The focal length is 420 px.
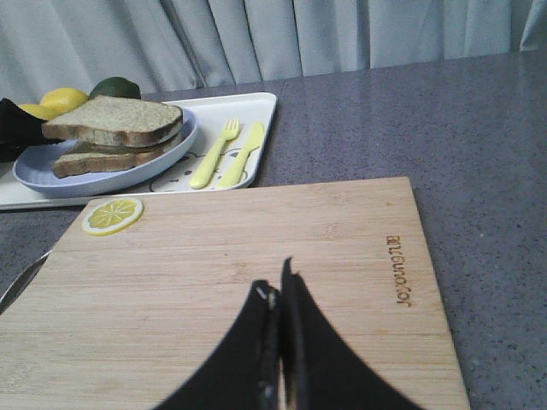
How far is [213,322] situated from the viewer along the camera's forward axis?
0.291 m

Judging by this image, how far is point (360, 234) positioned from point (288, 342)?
0.263 meters

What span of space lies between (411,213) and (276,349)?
0.287 metres

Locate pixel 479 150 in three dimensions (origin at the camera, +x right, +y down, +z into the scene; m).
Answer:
(0.220, -0.047, 0.447)

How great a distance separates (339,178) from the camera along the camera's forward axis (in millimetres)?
443

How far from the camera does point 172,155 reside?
48.2cm

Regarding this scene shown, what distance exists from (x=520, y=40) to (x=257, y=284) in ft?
2.386

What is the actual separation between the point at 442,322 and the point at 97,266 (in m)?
0.271

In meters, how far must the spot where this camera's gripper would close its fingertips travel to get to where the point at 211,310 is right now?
0.196

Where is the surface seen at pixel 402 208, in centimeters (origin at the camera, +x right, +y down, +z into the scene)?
(11.2, 1.2, 35.8)

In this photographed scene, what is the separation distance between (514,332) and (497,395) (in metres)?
0.047

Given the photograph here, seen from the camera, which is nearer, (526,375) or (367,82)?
(526,375)

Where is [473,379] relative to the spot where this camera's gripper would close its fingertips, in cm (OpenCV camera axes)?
(11.4, 7.5, 13.0)

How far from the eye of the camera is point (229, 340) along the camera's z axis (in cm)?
8.2

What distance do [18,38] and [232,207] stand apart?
0.613m

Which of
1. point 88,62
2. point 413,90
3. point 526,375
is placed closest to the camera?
point 526,375

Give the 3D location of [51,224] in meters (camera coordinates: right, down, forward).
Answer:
(-0.235, 0.031, 0.456)

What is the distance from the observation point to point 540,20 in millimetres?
641

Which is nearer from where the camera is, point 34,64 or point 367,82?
point 367,82

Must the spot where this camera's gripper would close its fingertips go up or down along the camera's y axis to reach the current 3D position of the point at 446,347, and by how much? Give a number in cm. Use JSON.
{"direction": "down", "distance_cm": 5.7}

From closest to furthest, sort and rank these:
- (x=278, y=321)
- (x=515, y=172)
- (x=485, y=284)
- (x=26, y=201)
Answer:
(x=278, y=321) < (x=485, y=284) < (x=515, y=172) < (x=26, y=201)

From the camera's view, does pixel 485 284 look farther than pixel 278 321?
Yes

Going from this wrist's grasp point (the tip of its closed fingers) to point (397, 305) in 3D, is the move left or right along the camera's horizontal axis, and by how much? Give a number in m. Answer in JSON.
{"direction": "right", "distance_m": 0.080}

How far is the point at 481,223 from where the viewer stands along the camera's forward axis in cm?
35.4

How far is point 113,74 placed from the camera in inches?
30.14

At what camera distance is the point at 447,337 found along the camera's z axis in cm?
25.3

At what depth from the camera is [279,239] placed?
1.151 ft
